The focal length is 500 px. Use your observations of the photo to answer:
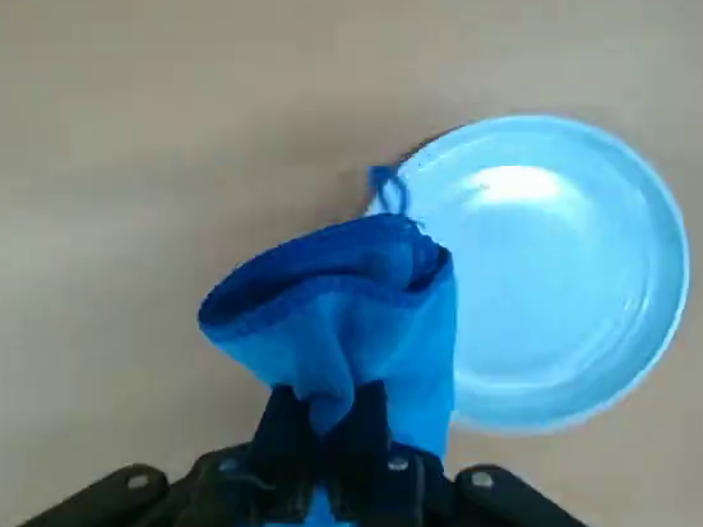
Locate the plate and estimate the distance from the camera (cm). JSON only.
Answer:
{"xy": [560, 272], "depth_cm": 30.8}

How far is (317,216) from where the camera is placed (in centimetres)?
32.4

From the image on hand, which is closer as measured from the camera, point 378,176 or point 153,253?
point 378,176

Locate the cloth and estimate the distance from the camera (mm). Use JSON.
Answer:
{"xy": [337, 310], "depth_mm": 131}

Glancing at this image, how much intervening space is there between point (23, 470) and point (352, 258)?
1.346 feet

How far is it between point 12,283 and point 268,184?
20.9cm

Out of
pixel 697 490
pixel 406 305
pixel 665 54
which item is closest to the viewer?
pixel 406 305

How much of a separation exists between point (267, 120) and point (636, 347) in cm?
27.0

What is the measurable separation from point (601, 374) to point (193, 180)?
11.49 inches

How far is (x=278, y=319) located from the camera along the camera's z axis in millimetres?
129

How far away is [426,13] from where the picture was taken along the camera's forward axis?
285mm

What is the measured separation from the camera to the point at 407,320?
134 millimetres

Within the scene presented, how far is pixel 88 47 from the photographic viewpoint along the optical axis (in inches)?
12.31

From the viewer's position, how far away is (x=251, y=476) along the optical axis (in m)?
0.100

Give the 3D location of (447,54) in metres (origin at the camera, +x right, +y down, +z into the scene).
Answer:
(0.057, -0.125, 0.290)

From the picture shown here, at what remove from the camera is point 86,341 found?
368 mm

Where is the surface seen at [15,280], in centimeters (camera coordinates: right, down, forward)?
(-24.4, 1.2, 36.2)

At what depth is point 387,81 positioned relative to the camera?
11.71 inches
